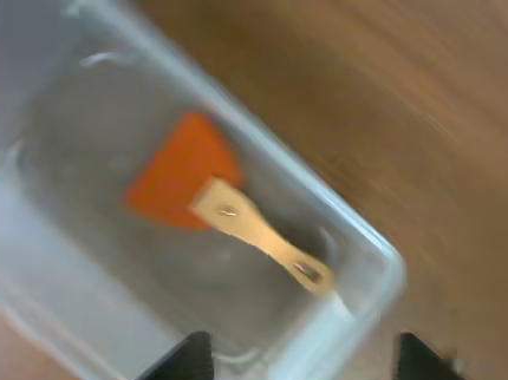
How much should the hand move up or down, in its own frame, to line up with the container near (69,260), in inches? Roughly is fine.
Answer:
down: 4in
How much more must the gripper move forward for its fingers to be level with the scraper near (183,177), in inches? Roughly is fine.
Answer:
9in
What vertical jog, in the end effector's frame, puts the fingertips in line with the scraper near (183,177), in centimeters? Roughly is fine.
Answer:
down: 4cm
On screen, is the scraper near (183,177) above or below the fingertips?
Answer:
above
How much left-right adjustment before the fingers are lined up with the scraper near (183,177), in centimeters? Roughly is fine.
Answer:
left: 10cm
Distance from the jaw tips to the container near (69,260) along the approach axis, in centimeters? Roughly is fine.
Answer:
21cm
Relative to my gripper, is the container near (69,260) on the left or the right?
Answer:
left
